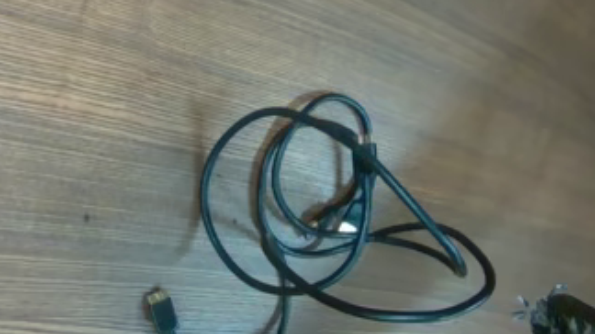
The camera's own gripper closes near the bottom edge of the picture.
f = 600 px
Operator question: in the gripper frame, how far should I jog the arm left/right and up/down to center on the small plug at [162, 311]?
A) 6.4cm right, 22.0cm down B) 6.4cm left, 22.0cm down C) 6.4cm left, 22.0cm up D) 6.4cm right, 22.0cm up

B)

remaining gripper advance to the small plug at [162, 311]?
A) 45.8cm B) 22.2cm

B)

